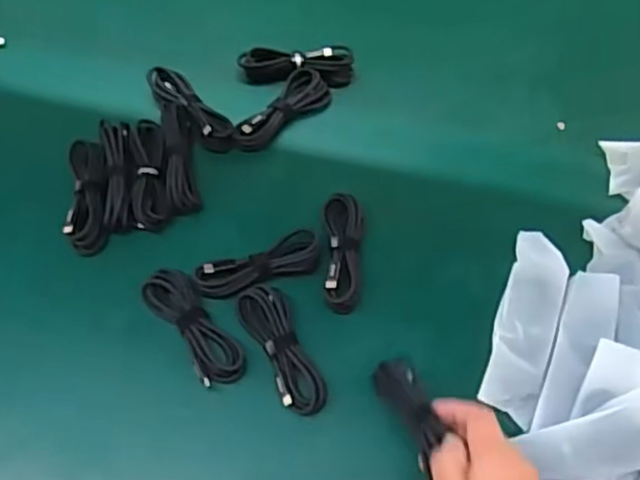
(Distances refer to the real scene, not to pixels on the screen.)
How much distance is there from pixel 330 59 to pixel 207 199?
0.191 meters

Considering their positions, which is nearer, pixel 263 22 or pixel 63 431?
pixel 63 431

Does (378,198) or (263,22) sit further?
(263,22)

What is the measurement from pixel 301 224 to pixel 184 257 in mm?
107

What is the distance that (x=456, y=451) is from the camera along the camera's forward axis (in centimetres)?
42.3

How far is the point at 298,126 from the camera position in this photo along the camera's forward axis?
664 mm

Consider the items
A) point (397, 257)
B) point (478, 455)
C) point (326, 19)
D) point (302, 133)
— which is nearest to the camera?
point (478, 455)

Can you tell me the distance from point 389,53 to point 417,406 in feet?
1.265

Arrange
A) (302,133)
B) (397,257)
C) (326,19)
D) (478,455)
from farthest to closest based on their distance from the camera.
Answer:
(326,19) → (302,133) → (397,257) → (478,455)

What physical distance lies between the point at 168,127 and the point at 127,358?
0.705 feet

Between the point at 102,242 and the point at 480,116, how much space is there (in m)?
0.371

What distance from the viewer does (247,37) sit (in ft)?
2.435

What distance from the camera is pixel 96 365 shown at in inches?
21.68

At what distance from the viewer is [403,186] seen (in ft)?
1.968

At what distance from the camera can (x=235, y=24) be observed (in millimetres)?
754

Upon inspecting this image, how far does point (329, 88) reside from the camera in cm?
67.8

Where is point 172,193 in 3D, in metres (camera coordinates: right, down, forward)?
(-0.131, -0.041, 0.591)

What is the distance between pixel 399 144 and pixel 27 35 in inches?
16.42

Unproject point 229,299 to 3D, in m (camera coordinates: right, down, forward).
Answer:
(-0.075, 0.049, 0.555)

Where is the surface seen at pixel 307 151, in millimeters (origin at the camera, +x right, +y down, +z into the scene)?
(-12, -86, 645)

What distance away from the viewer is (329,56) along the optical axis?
67.4 cm

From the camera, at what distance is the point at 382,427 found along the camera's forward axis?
20.29 inches
